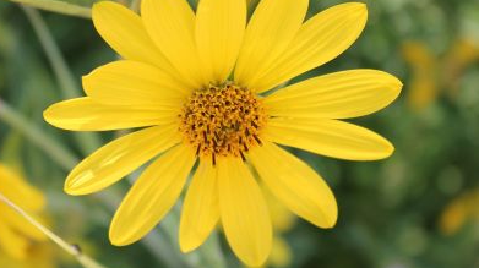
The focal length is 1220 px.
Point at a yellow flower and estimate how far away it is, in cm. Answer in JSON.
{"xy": [223, 110], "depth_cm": 24.1}
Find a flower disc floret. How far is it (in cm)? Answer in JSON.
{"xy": [222, 120], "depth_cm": 24.1}
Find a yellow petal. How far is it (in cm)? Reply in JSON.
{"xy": [336, 96], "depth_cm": 22.4}
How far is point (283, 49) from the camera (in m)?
0.221
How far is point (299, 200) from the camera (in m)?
0.229
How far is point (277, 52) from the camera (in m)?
0.222
